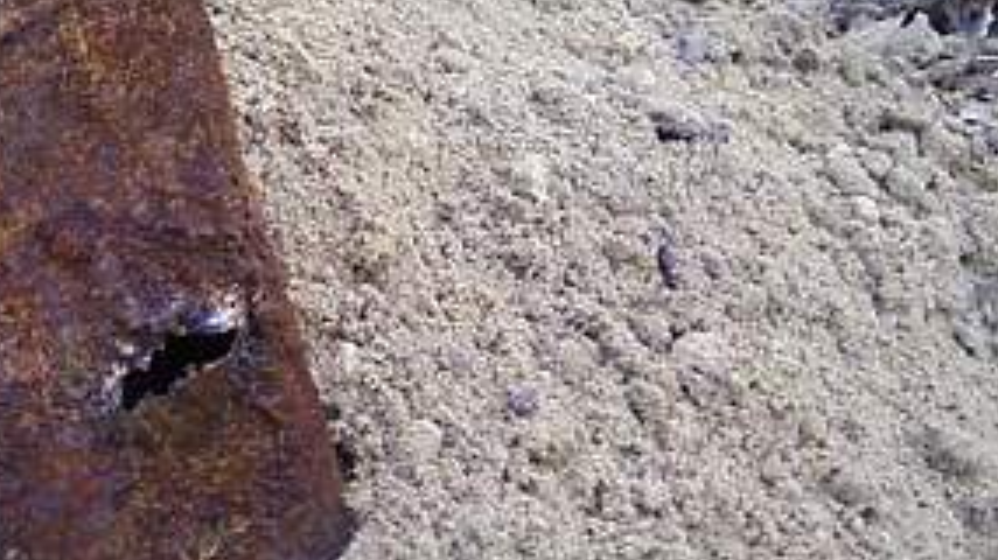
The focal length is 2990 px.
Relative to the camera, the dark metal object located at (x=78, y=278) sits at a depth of 60.6 centimeters.
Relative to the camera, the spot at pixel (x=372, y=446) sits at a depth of 65.2 centimeters.
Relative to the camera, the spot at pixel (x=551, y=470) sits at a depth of 65.7 centimeters.
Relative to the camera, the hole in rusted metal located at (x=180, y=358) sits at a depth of 62.1 centimeters.
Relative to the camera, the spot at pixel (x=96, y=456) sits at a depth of 61.5 centimeters.
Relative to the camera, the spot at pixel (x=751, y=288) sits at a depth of 69.7 centimeters.
